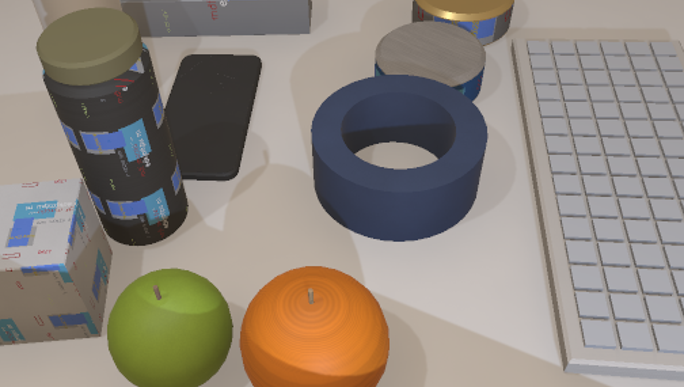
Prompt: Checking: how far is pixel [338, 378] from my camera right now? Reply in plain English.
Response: 0.336 m or so.

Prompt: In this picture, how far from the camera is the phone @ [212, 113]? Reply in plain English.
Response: It's roughly 0.542 m from the lens.

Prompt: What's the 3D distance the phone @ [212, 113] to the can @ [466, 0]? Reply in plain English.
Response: Roughly 0.234 m.

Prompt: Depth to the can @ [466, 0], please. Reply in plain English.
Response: 0.593 m or so.

